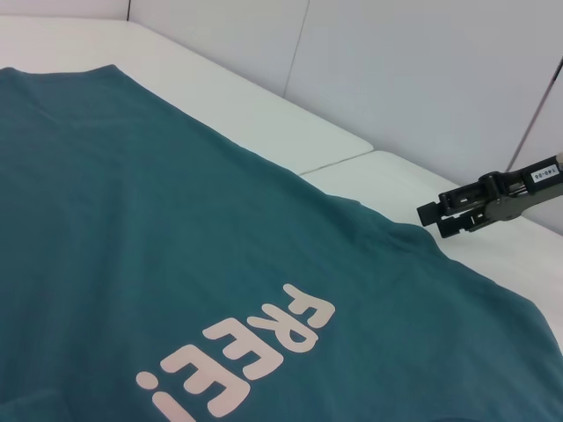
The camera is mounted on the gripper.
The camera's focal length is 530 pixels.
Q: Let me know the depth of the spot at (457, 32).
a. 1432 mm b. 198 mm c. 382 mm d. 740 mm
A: d
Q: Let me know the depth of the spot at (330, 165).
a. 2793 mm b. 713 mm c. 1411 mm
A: b
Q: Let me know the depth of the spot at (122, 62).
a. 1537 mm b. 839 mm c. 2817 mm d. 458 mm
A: b
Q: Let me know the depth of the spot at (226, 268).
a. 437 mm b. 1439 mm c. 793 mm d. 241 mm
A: a
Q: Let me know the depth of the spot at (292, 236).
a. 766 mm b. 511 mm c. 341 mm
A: b
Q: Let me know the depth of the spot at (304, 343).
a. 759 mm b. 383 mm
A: b
